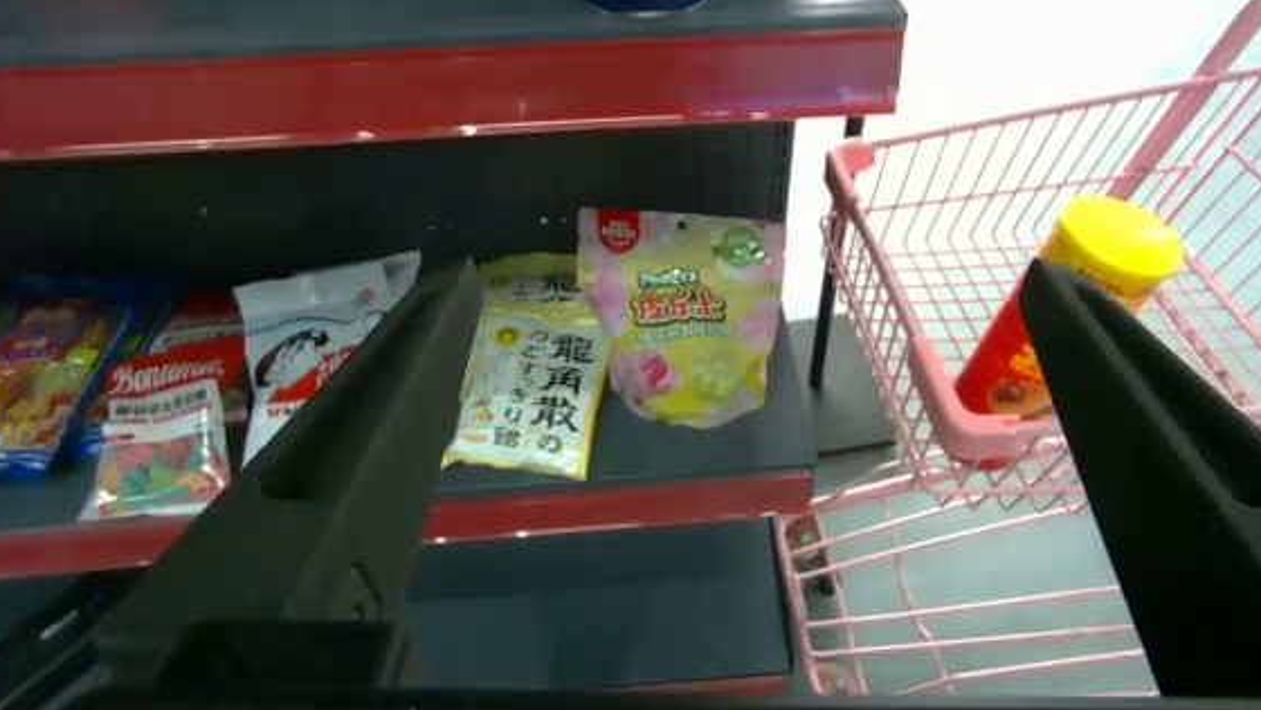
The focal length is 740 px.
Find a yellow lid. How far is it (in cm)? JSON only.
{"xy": [1120, 234], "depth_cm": 41.4}
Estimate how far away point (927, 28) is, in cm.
240.2
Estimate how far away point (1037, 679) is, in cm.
103.1
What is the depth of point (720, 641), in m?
0.94
